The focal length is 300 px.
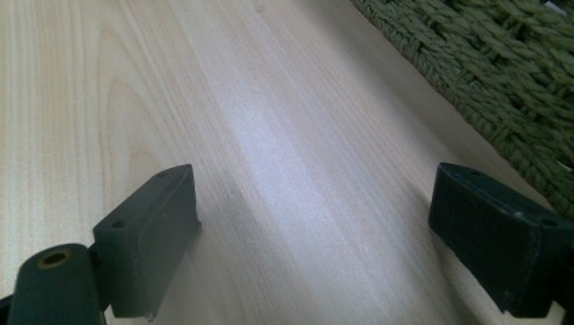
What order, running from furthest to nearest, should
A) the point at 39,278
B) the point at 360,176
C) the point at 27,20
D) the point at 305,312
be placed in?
the point at 27,20 → the point at 360,176 → the point at 305,312 → the point at 39,278

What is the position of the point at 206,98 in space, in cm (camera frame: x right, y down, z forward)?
(-3.5, -2.8, 12.9)

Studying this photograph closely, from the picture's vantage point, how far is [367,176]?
0.359 feet

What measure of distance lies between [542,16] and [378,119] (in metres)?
0.057

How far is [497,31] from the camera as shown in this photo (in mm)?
96

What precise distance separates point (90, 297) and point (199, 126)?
0.271 feet

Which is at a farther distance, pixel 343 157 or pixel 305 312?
pixel 343 157

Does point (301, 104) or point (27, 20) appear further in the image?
point (27, 20)

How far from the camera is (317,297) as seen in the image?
0.295 feet

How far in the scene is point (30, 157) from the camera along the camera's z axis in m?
0.115

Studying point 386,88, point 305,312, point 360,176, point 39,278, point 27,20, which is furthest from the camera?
point 27,20

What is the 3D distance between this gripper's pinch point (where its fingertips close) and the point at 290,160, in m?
0.010

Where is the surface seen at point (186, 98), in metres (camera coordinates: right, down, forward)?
(-0.044, -0.028, 0.130)

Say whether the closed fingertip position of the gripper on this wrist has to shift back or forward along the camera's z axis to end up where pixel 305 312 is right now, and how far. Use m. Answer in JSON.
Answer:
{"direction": "back", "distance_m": 0.025}

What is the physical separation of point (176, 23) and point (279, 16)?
0.055 meters

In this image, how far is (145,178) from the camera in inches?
4.34

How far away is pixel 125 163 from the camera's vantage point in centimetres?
11.3

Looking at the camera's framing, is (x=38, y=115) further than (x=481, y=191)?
Yes

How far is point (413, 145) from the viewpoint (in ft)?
0.380

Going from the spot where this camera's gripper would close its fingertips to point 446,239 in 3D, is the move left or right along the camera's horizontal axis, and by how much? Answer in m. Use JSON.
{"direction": "right", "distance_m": 0.040}

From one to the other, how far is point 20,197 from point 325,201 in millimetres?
111

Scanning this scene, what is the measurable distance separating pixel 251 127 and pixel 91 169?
0.208 feet

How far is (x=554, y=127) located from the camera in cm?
9.1

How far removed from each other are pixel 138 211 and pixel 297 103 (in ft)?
0.267

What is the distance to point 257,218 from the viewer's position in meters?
0.102

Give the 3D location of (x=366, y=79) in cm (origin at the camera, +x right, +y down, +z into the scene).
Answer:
(3.6, -3.8, 13.4)

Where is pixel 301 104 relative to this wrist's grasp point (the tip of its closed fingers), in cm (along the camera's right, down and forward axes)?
(-0.3, -3.1, 1.5)
